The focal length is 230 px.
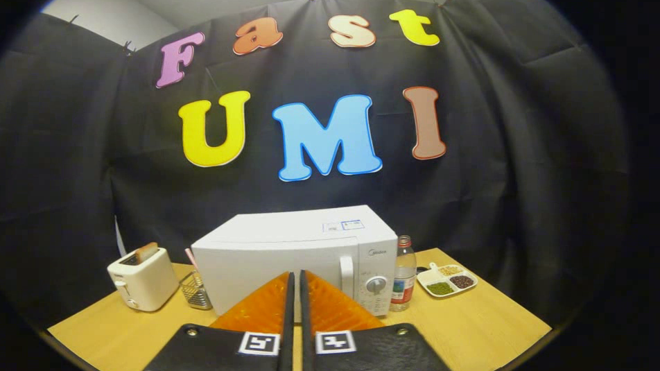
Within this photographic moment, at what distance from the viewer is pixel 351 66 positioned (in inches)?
27.79

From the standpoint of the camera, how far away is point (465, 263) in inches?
28.33

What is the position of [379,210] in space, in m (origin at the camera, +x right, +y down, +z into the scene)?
(0.165, 0.094, 0.738)

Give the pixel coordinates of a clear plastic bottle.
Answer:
(403, 274)

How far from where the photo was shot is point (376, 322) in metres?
0.084

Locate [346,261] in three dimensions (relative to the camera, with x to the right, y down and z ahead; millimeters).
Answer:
(31, 145, 359)

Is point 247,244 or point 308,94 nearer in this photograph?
point 247,244

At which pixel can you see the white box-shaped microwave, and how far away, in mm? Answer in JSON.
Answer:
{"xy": [294, 250], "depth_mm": 361}

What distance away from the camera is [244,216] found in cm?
59.3

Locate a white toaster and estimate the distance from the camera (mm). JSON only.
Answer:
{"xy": [143, 278], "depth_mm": 366}

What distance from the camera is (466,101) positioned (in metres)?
0.678

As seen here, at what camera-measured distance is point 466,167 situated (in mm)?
704

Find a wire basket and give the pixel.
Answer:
(195, 289)

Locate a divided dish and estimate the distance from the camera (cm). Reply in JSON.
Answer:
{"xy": [446, 280], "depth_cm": 50.6}

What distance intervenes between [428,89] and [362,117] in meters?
0.289

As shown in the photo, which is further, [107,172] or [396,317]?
[107,172]

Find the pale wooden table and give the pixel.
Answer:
[495,333]

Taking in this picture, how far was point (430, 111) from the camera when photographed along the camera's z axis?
0.702m

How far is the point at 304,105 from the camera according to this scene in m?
0.716

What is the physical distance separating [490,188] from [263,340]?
87.9 centimetres

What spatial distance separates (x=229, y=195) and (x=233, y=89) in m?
0.459

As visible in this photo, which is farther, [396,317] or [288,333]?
[396,317]

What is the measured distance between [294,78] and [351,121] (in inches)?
10.77
